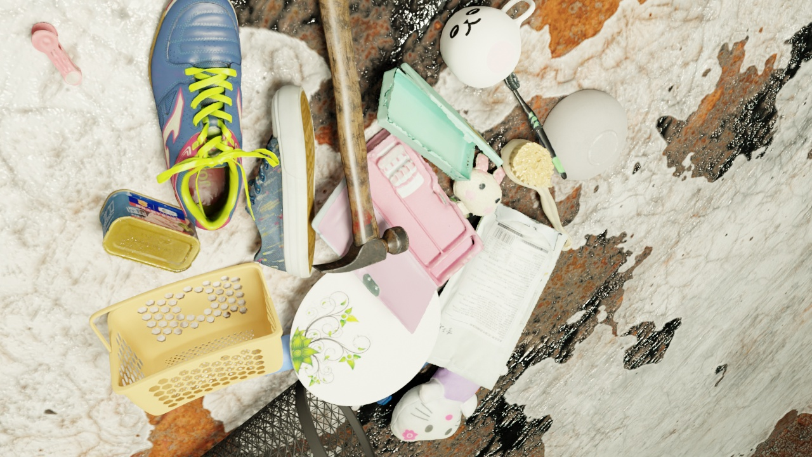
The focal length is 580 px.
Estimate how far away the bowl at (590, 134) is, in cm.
84.1
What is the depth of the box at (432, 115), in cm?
68.6
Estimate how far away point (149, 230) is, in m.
0.61
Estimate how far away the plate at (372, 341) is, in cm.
82.7
